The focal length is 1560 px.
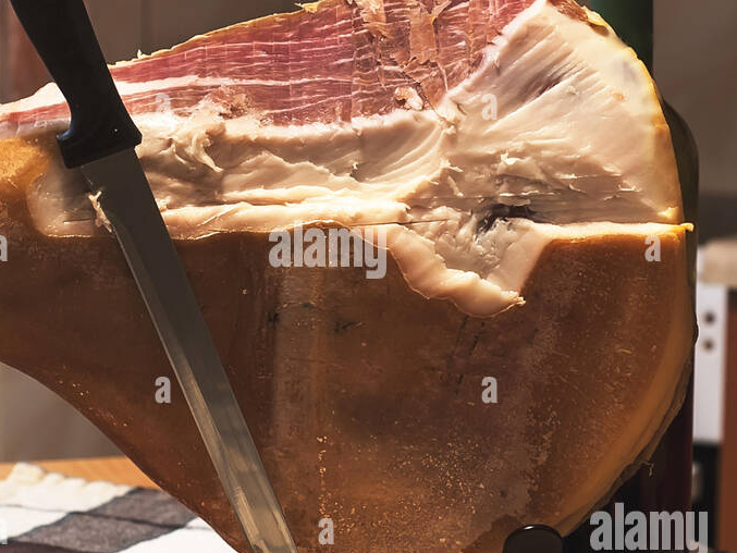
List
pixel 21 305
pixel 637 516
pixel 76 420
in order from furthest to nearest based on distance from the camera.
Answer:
pixel 76 420 → pixel 637 516 → pixel 21 305

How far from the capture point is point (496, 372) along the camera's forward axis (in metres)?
0.92

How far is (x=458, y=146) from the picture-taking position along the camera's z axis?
36.5 inches

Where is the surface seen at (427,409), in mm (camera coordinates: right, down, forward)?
(35, 79, 932)

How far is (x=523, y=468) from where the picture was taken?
94 centimetres

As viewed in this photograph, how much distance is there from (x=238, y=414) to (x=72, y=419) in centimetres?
186

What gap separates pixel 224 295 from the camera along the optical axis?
920mm

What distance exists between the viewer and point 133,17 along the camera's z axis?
2652mm

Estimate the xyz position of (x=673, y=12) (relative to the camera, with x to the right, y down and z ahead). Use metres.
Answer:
(0.50, -0.43, 2.59)

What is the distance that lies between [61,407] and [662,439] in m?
1.81

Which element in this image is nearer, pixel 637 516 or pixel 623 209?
pixel 623 209

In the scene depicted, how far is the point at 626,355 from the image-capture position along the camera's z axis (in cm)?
92

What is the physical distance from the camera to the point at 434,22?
960 mm

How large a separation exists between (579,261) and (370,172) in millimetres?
137

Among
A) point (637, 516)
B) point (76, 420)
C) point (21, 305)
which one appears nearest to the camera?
point (21, 305)

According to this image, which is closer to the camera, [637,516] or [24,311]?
[24,311]

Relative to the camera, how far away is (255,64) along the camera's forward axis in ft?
3.16

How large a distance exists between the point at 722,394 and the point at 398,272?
127cm

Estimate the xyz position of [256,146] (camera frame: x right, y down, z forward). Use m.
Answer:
(-0.07, -0.08, 0.93)

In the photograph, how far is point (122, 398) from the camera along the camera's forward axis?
93cm

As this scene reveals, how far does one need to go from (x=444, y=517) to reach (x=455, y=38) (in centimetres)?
29

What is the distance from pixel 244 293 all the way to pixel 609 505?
328 mm
